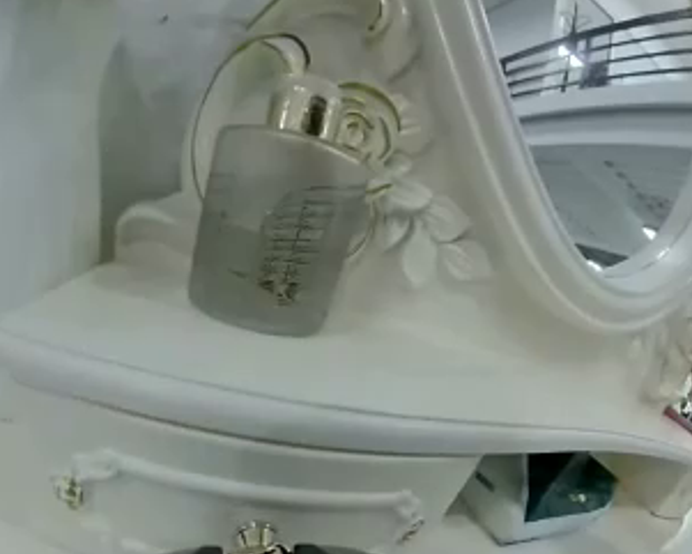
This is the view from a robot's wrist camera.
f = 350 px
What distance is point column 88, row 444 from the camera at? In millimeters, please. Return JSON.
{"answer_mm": 80}
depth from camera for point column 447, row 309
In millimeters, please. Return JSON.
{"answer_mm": 264}
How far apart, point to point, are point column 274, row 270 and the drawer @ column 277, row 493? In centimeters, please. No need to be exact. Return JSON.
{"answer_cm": 8}
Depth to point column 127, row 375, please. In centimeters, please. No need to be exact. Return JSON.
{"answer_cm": 8}
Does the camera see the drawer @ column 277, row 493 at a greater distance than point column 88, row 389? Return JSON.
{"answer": true}
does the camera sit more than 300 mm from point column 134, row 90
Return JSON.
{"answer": false}
